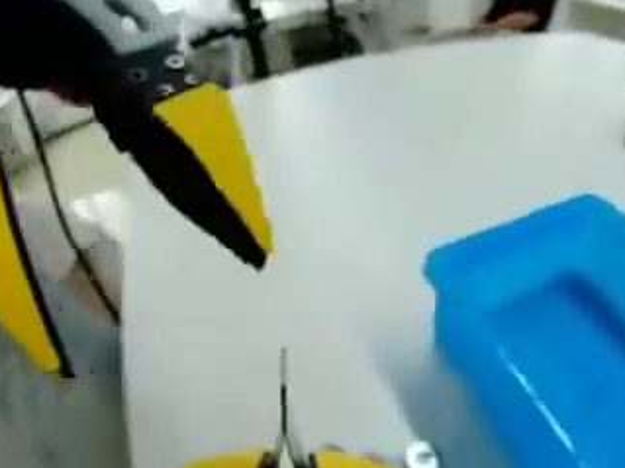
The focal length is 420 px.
Prompt: Depth to the spot at (477, 416), please. Report lengths in millimetres.
Response: Approximately 166mm.

Prompt: Looking at this photo, what's the depth of the container at (614, 376) in millimetres? If it isn't there, say "skip".
Response: 158mm, roughly.

